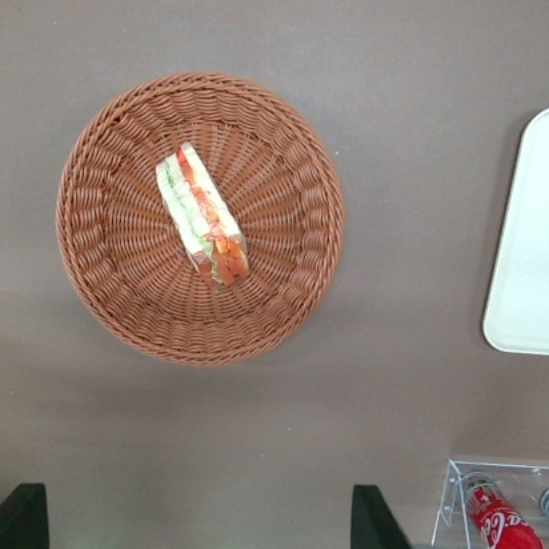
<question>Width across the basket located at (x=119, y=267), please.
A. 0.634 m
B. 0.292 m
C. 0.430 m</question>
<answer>B</answer>
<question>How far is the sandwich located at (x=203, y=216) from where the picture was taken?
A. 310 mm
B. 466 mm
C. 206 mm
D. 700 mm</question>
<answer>B</answer>
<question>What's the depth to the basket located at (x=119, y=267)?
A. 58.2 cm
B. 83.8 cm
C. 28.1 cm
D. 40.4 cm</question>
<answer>A</answer>
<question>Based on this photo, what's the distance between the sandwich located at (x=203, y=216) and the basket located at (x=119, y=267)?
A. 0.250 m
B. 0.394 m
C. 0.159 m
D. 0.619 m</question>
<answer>C</answer>
